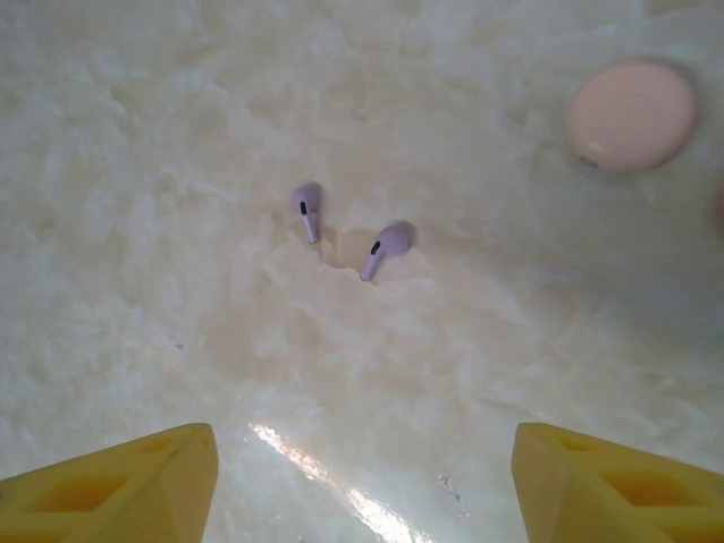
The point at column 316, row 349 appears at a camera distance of 25 centimeters.
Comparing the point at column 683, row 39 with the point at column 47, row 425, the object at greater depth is the point at column 47, row 425.
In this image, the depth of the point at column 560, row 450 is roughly 8 centimeters.
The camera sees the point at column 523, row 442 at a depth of 9 centimeters.
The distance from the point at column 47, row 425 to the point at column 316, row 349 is 22 centimeters.
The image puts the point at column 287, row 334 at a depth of 25 centimeters.
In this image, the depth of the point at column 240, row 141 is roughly 29 centimeters.
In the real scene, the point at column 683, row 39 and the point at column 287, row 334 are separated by 24 centimeters, point to point.
